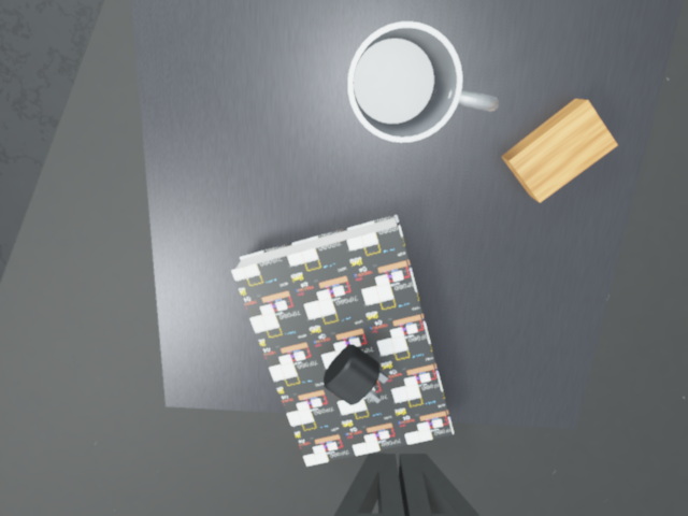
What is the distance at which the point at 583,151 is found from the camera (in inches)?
16.07

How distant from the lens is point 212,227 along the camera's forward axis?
46.3cm

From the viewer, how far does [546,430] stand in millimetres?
531

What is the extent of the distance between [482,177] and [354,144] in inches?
4.55

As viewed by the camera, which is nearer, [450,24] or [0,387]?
[450,24]

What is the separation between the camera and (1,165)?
4.171 ft

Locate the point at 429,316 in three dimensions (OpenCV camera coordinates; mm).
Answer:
(83, 57, 488)

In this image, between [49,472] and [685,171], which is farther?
[49,472]

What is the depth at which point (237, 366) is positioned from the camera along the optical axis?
51.2 cm

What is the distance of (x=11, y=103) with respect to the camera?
122.0cm

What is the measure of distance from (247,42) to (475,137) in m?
0.204

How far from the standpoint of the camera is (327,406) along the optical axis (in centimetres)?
48.5

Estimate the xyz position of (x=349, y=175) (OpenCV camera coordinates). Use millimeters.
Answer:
(5, -72, 444)

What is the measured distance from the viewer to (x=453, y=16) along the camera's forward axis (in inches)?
15.70

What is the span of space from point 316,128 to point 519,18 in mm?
183

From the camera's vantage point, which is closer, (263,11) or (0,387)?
(263,11)

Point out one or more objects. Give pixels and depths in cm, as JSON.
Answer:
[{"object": "charger", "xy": [354, 375], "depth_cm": 42.7}, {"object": "mug", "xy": [409, 83], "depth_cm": 41.3}, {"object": "book", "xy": [338, 312], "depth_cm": 45.0}, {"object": "block", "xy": [559, 149], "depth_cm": 40.8}]

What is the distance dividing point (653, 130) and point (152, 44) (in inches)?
16.61
